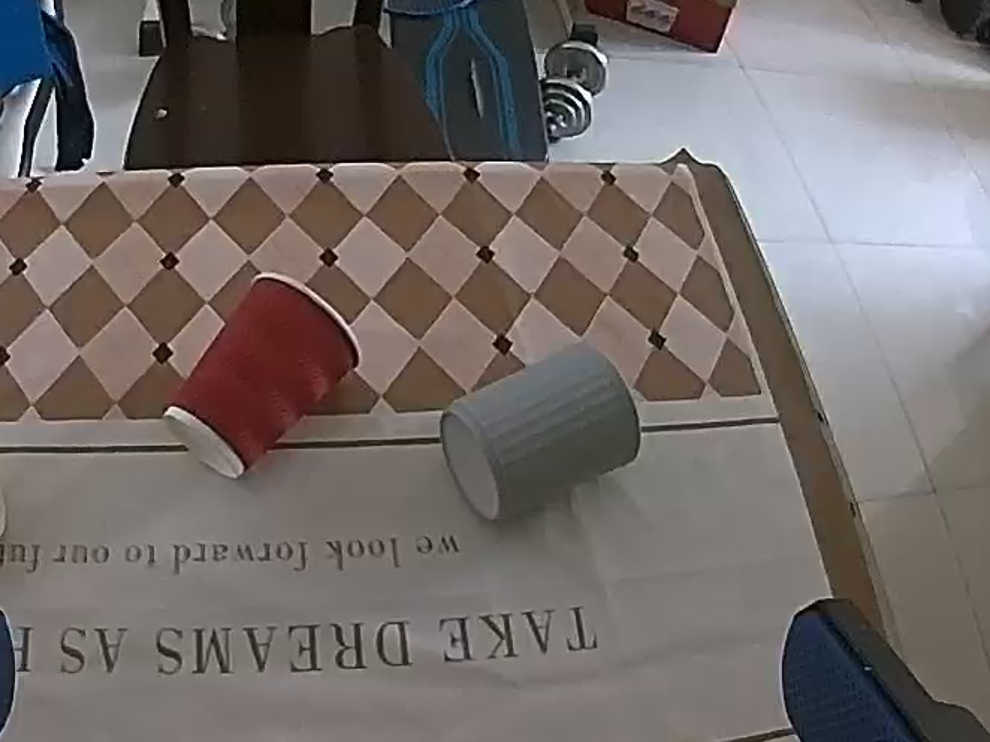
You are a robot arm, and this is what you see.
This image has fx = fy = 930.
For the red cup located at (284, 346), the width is 7.2 cm.
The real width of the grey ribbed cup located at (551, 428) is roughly 7.4 cm.
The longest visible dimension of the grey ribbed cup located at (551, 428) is 11.8 cm.
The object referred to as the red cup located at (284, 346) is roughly 12.1 cm long.
